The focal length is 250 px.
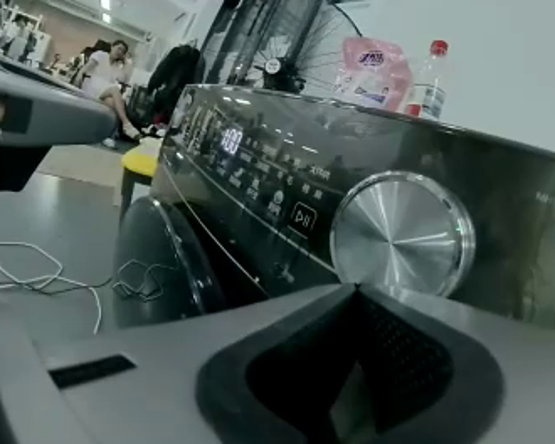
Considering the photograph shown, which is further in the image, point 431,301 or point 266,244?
point 266,244

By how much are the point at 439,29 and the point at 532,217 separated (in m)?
1.080

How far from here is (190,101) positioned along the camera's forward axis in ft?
1.139

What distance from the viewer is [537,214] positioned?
2.64 inches

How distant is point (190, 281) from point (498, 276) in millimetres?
187

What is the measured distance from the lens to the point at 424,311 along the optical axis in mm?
77

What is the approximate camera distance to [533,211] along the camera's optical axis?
0.068 m

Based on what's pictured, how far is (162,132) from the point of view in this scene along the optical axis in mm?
1658

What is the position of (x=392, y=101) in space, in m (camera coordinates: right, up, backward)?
(0.219, 0.236, -0.424)

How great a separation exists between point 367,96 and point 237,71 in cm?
249.2

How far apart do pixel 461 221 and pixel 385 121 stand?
0.068 meters

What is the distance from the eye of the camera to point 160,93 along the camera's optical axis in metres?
2.761

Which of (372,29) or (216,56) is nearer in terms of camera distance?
(372,29)

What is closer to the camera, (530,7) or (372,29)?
(530,7)

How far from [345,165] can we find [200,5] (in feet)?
15.499

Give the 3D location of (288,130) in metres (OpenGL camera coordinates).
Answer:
(0.005, 0.062, -0.169)

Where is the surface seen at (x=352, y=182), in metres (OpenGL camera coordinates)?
(0.039, 0.020, -0.129)

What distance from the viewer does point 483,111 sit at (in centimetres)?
58.5

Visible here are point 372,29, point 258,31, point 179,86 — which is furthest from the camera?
point 179,86

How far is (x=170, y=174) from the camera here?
0.359 meters

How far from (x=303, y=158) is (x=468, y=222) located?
0.338ft

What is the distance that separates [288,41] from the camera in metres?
1.883

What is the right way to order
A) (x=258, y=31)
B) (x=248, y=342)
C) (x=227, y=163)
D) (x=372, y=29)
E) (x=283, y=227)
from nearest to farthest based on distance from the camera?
(x=248, y=342)
(x=283, y=227)
(x=227, y=163)
(x=372, y=29)
(x=258, y=31)
